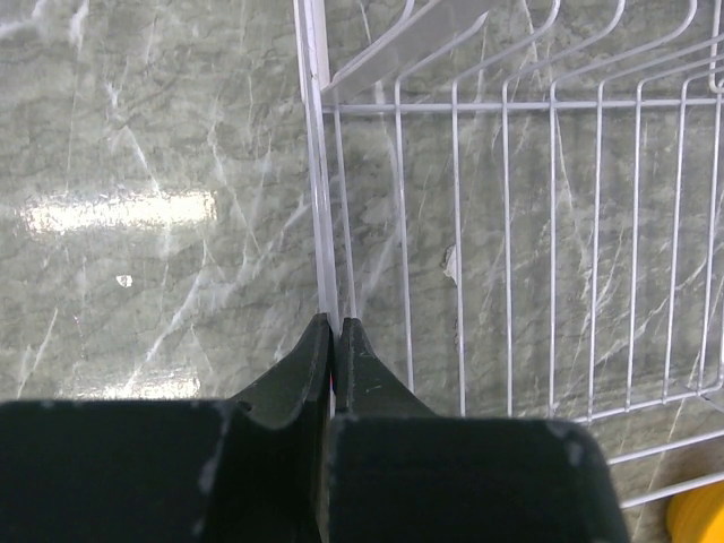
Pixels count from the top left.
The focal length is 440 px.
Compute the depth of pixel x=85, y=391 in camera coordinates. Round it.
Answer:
~22 centimeters
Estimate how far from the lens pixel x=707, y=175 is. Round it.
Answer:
~30 centimeters
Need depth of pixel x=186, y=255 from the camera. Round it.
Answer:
~23 centimeters
